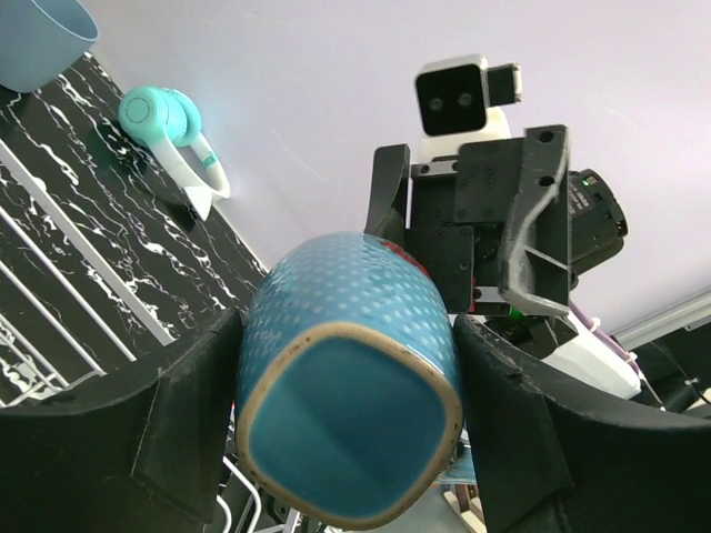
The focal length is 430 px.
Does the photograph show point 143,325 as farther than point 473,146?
Yes

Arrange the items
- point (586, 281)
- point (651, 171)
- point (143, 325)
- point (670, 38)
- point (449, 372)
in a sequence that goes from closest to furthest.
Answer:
1. point (449, 372)
2. point (143, 325)
3. point (670, 38)
4. point (651, 171)
5. point (586, 281)

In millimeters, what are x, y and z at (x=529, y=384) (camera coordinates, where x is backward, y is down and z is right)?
(-89, 23, 35)

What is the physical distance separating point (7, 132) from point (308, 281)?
1.556 feet

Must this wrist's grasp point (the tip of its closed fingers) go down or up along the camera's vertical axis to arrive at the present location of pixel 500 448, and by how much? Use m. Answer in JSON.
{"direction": "down", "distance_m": 0.024}

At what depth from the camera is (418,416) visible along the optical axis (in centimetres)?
10.3

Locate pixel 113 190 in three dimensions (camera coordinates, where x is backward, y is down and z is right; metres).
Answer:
(-0.509, -0.095, -0.288)

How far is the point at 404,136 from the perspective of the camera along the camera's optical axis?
0.692 m

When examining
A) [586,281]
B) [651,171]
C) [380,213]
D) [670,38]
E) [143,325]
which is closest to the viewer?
[380,213]

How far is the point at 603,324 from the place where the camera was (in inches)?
30.18

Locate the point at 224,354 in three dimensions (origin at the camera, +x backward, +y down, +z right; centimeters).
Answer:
(-12.2, 2.4, -3.7)

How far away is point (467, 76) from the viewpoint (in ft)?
0.840

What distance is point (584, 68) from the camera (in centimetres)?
62.6

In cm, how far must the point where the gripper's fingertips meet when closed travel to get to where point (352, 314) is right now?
4.7

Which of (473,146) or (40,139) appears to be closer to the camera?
(473,146)

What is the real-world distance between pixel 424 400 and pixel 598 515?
0.138ft

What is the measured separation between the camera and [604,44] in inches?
24.06

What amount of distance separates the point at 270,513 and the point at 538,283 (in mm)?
380

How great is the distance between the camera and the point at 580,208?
0.949ft

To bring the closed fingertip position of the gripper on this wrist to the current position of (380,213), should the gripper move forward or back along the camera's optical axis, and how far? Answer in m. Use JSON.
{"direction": "forward", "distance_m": 0.072}

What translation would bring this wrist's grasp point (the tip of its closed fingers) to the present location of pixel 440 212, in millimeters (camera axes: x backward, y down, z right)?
(-111, -54, 52)

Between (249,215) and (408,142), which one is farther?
(249,215)

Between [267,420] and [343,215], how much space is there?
2.174 ft

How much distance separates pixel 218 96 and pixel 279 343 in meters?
0.700

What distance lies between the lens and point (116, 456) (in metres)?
0.067

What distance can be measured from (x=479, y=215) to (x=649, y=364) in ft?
2.658

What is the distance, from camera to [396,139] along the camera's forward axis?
695 mm
